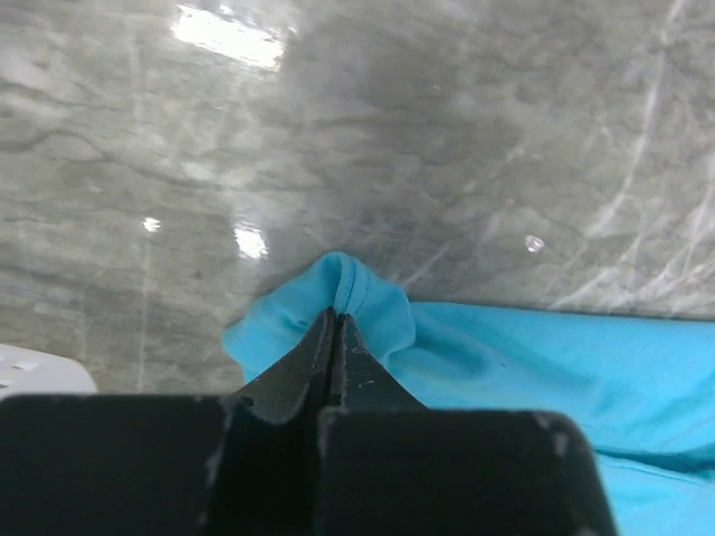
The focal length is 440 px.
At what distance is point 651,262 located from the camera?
175 mm

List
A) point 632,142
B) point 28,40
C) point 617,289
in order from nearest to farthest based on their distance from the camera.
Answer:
point 28,40, point 632,142, point 617,289

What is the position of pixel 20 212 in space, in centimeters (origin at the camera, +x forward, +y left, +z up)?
(15.0, 11.6, 2.0)

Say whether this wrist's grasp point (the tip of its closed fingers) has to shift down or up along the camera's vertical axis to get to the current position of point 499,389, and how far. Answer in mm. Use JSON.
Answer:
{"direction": "down", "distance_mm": 33}

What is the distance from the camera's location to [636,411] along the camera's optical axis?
19.8cm

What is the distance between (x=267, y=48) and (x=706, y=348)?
21.5 cm

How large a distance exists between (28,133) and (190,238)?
0.195 feet

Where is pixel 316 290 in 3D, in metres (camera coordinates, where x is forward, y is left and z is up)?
(0.163, 0.015, -0.007)

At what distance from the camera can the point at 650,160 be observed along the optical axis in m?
0.158

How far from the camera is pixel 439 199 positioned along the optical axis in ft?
0.519

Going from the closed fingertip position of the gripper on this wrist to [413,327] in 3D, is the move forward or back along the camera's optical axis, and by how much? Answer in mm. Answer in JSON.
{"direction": "forward", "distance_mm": 23}

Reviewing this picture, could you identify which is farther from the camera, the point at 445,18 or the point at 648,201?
the point at 648,201

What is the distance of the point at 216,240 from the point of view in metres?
0.159

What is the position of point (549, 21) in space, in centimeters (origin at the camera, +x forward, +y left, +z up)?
(13.8, -6.1, 7.9)

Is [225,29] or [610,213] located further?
[610,213]

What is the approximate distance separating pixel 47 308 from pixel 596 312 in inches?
8.62

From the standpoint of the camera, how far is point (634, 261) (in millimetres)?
174

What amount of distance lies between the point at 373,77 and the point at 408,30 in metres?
0.017

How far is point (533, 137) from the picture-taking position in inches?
5.98

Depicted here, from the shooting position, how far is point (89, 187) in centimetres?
14.8

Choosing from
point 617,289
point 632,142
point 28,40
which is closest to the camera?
point 28,40

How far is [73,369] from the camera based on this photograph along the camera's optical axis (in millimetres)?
162

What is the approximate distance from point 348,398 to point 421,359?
0.343 feet

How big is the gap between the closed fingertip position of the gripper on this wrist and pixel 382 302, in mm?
26

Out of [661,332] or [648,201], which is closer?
[648,201]

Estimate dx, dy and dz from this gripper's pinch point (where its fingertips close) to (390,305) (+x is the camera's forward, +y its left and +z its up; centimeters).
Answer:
(2.0, -1.9, 0.4)
